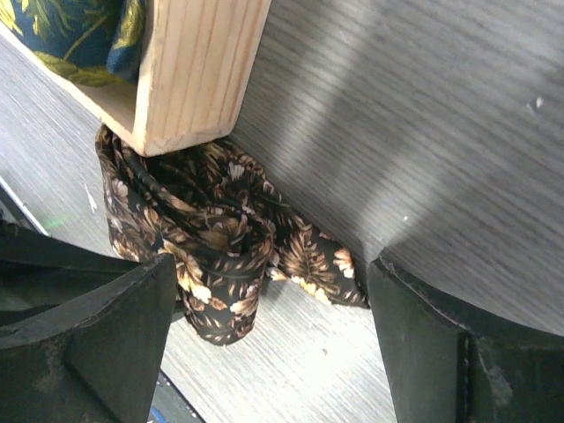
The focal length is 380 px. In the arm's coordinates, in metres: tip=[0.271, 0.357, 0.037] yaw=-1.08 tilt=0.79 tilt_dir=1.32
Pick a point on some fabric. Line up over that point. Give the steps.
Fabric: pixel (170, 200)
Spot straight below the gripper: (292, 249)
Offset right in the picture ≈ -0.037 m
Offset up in the picture ≈ 0.022 m
Picture right, in the arm's axes = (cos(yaw), sin(yaw)) = (cos(-1.08), sin(-1.08)) = (0.471, -0.882)
Picture up, in the arm's axes = (-sin(yaw), cos(yaw)) = (0.882, 0.471)
Move = offset right × picture right + offset up × picture up = -0.037 × (0.471, -0.882) + 0.022 × (0.882, 0.471) = (0.002, 0.043) m
Goal = tip + move = (0.271, 0.357) + (0.002, 0.043) = (0.273, 0.400) m
Length of the move = √(0.002² + 0.043²) = 0.043 m
Lined up to begin with (within 0.02 m)? 0.043 ≥ 0.02, so no
